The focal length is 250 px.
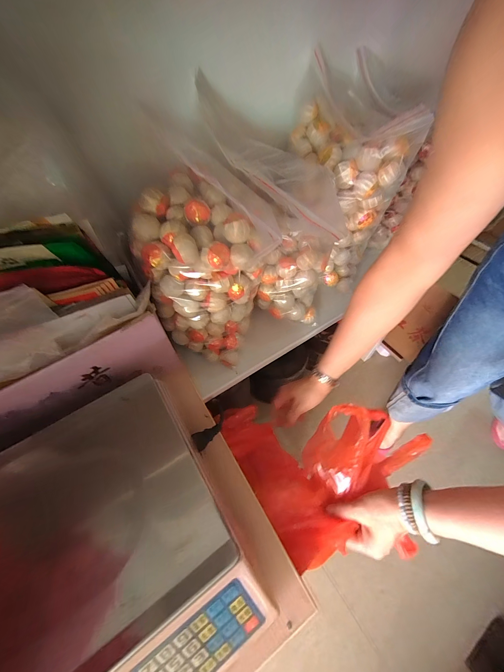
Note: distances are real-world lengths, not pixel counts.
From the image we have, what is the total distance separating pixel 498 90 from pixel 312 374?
1.184 feet

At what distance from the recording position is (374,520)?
0.33m

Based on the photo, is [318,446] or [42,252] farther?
[318,446]

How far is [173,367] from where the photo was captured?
0.45 metres

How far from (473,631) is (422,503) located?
2.556 feet

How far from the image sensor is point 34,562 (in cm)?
42.9

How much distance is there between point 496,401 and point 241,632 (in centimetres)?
90.6

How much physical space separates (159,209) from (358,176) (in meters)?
0.29

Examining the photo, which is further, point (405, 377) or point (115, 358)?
point (405, 377)

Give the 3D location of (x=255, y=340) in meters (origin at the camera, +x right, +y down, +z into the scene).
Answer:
(0.008, 0.009, 0.504)

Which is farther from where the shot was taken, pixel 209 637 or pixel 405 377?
pixel 405 377

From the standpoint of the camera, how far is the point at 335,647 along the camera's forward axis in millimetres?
679

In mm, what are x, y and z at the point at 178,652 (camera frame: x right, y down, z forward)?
(-68, 293, 234)

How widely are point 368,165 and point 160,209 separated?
0.31 meters

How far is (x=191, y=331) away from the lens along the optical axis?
0.42 m

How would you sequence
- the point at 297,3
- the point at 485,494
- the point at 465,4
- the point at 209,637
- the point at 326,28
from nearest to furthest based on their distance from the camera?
the point at 209,637
the point at 485,494
the point at 297,3
the point at 326,28
the point at 465,4

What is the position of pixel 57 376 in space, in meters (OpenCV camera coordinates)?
(-0.240, 0.050, 0.312)

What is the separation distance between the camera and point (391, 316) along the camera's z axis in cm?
37.6

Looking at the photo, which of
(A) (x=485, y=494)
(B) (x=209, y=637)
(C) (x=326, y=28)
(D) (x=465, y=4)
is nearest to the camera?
(B) (x=209, y=637)

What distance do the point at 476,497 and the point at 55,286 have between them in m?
0.54

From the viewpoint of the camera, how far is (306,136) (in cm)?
41.7

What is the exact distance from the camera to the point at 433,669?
2.078ft

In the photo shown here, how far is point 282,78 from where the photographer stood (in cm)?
43.1
